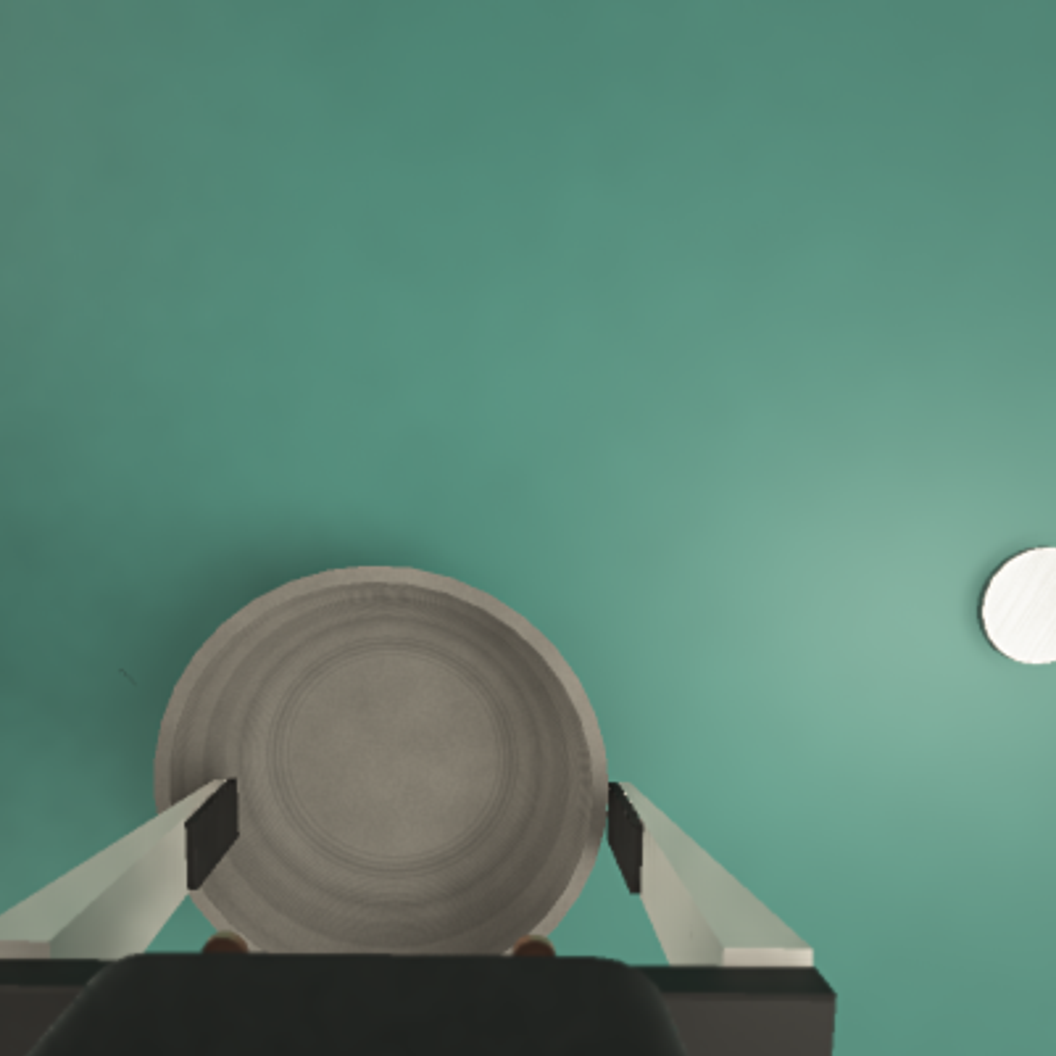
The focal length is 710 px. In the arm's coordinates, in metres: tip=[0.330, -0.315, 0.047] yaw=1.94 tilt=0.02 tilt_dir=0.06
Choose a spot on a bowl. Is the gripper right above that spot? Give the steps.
Bowl: at (388, 767)
Spot straight below the gripper: (427, 782)
Offset right in the image ≈ -0.009 m
Offset up in the image ≈ 0.004 m
Image right, in the arm's axes = (cos(yaw), sin(yaw)) = (cos(1.94), sin(1.94)) = (-0.361, 0.933)
Image up, in the arm's axes = (-sin(yaw), cos(yaw)) = (-0.933, -0.361)
Move = offset right × image right + offset up × image up = -0.009 × (-0.361, 0.933) + 0.004 × (-0.933, -0.361) = (0.000, -0.010) m
Target = tip + move = (0.330, -0.315) + (0.000, -0.010) = (0.330, -0.325) m
Distance to move = √(0.000² + (-0.010)²) = 0.010 m
Lined up (within 0.02 m)? 0.010 < 0.02, so yes
